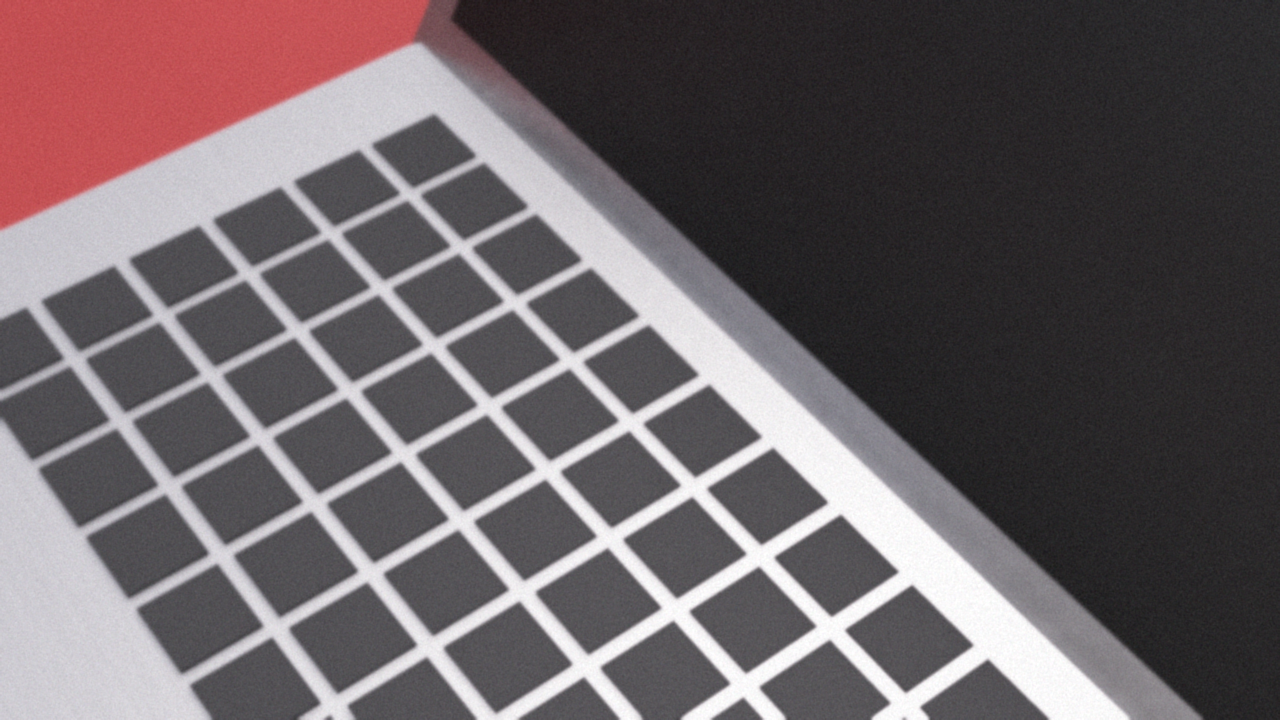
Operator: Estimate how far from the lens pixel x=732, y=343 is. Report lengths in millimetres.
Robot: 380mm.
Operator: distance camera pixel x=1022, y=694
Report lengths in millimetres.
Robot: 328mm.
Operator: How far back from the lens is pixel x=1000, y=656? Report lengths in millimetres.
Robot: 334mm.
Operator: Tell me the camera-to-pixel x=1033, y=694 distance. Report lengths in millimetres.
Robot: 329mm.
